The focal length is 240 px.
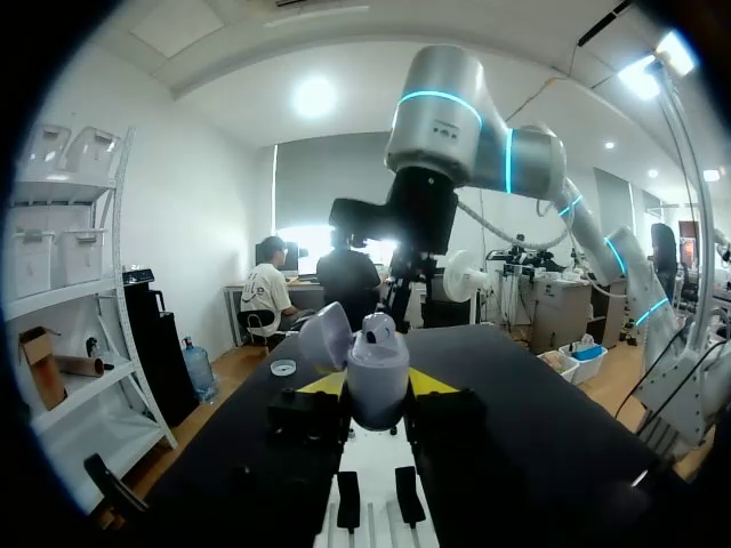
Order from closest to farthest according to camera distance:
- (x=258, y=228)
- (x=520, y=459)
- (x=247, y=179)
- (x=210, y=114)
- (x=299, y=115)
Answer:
(x=520, y=459), (x=210, y=114), (x=299, y=115), (x=247, y=179), (x=258, y=228)

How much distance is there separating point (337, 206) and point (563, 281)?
6.222ft

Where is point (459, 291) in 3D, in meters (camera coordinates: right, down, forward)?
(0.520, 0.076, 1.440)

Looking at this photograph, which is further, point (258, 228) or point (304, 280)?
point (258, 228)

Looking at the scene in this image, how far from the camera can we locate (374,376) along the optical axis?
0.082m

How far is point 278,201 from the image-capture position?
278.8 centimetres

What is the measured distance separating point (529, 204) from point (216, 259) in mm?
3727

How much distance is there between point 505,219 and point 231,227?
10.768 feet

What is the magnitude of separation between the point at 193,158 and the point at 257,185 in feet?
3.999

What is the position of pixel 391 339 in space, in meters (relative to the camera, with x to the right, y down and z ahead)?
(0.006, 0.024, 0.094)

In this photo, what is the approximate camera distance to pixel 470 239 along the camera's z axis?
2.782 meters

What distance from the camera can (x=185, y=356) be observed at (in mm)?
1242

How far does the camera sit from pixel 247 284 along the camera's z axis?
5.315 feet

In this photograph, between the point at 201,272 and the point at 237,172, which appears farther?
the point at 237,172

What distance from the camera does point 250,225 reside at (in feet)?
8.795

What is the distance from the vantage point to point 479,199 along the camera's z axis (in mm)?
2702

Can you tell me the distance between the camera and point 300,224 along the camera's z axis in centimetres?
281.1

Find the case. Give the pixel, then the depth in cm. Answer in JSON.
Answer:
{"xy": [377, 367], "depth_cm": 8.2}
